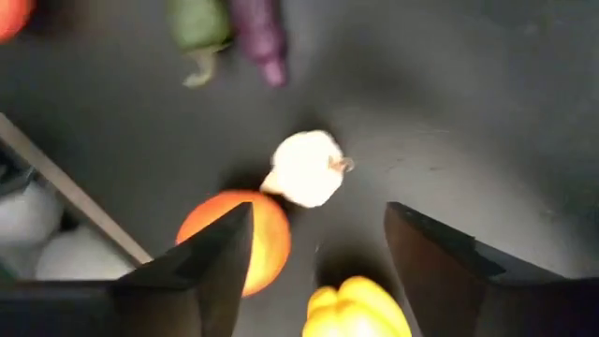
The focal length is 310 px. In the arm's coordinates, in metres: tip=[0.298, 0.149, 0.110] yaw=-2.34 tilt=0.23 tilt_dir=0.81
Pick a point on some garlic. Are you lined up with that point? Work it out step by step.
Garlic: at (311, 165)
Going straight down, the gripper lands at: (350, 138)
Gap right in the picture ~ -0.020 m
Gap up in the picture ~ -0.008 m
Picture right, in the arm's axes = (cos(yaw), sin(yaw)) = (cos(-2.34), sin(-2.34)) = (-0.696, -0.718)
Picture up, in the arm's axes = (-sin(yaw), cos(yaw)) = (0.718, -0.696)
Move = gap right * picture right + gap up * picture up = -0.020 * (-0.696, -0.718) + (-0.008) * (0.718, -0.696) = (0.008, 0.020) m
Target = tip + move = (0.298, 0.149) + (0.008, 0.020) = (0.306, 0.169) m
Length of the move = sqrt(0.008**2 + 0.020**2) = 0.022 m
Lined up (within 0.02 m)? 0.022 >= 0.02, so no
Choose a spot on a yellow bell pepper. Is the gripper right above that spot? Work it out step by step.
Yellow bell pepper: at (357, 312)
Going straight down, the gripper lands at: (350, 138)
Gap right in the picture ~ 0.015 m
Gap up in the picture ~ -0.106 m
Picture right, in the arm's axes = (cos(yaw), sin(yaw)) = (cos(-2.34), sin(-2.34)) = (-0.696, -0.718)
Picture up, in the arm's axes = (-sin(yaw), cos(yaw)) = (0.718, -0.696)
Move = gap right * picture right + gap up * picture up = 0.015 * (-0.696, -0.718) + (-0.106) * (0.718, -0.696) = (-0.087, 0.063) m
Target = tip + move = (0.298, 0.149) + (-0.087, 0.063) = (0.211, 0.212) m
Length of the move = sqrt((-0.087)**2 + 0.063**2) = 0.107 m
Lined up (within 0.02 m)? 0.107 >= 0.02, so no
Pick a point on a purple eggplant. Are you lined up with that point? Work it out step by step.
Purple eggplant: at (260, 36)
Going straight down, the gripper lands at: (350, 138)
Gap right in the picture ~ -0.053 m
Gap up in the picture ~ 0.065 m
Picture right, in the arm's axes = (cos(yaw), sin(yaw)) = (cos(-2.34), sin(-2.34)) = (-0.696, -0.718)
Picture up, in the arm's axes = (-sin(yaw), cos(yaw)) = (0.718, -0.696)
Move = gap right * picture right + gap up * picture up = -0.053 * (-0.696, -0.718) + 0.065 * (0.718, -0.696) = (0.084, -0.007) m
Target = tip + move = (0.298, 0.149) + (0.084, -0.007) = (0.382, 0.142) m
Length of the move = sqrt(0.084**2 + (-0.007)**2) = 0.084 m
Lined up (within 0.02 m)? 0.084 >= 0.02, so no
